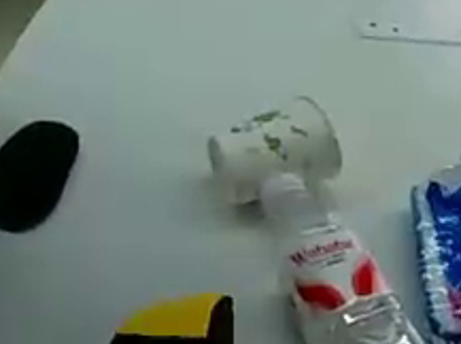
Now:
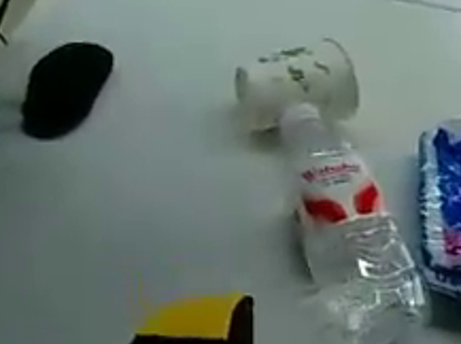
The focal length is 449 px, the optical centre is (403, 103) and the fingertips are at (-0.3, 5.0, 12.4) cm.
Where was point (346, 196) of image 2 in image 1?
[342, 278]
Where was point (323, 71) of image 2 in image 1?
[301, 134]
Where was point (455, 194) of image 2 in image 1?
[456, 252]
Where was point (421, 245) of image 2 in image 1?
[427, 313]
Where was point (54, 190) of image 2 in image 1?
[32, 285]
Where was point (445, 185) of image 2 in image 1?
[444, 243]
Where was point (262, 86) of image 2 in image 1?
[237, 157]
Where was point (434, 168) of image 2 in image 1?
[430, 226]
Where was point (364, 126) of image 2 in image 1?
[350, 183]
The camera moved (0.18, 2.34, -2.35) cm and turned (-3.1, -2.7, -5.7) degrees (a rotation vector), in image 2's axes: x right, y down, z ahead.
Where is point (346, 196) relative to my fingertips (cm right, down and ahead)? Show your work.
Same point in image 1: (342, 278)
Lens distortion: too large to triangulate
Depth by eye: about 25.5 cm
Right of the camera = (x - centre x) * depth / focal length = (346 - 403) * 25.5 / 449 = -3.2 cm
Down from the camera = (y - centre y) * depth / focal length = (196 - 103) * 25.5 / 449 = 5.3 cm
Offset = (right, down, depth) - fingertips = (-3.2, 5.3, 25.5) - (-0.3, 5.0, 12.4) = (-2.9, 0.3, 13.1) cm
Would the fingertips close on that exact spot? no
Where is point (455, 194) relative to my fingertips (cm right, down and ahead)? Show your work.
Same point in image 1: (456, 252)
Lens distortion: too large to triangulate
Depth by eye: about 33.2 cm
Right of the camera: about 3.9 cm
Down from the camera: about 6.9 cm
Offset = (right, down, depth) - fingertips = (3.9, 6.9, 33.2) - (-0.3, 5.0, 12.4) = (4.2, 1.9, 20.8) cm
Would the fingertips close on that exact spot? no
